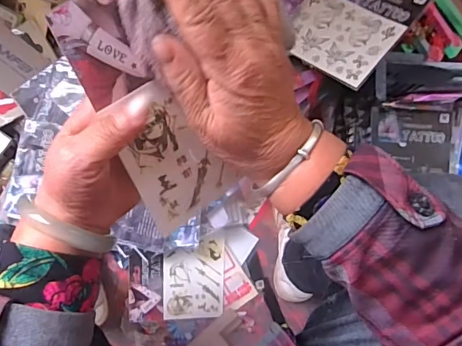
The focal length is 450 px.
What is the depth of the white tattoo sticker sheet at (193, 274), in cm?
79.6
